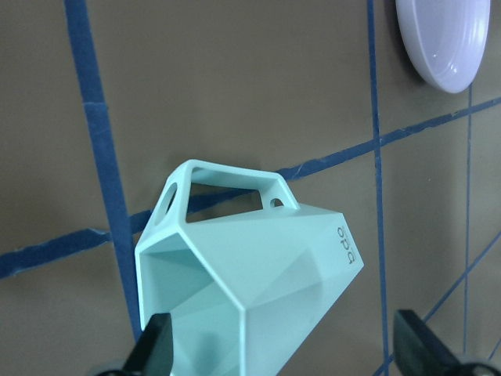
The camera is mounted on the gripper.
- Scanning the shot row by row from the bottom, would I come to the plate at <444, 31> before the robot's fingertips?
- no
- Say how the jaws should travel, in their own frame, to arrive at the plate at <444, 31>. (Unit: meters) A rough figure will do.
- 0.20 m to the right, 0.20 m up and 0.26 m forward
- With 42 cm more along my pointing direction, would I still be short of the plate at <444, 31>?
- no
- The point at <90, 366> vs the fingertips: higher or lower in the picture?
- lower
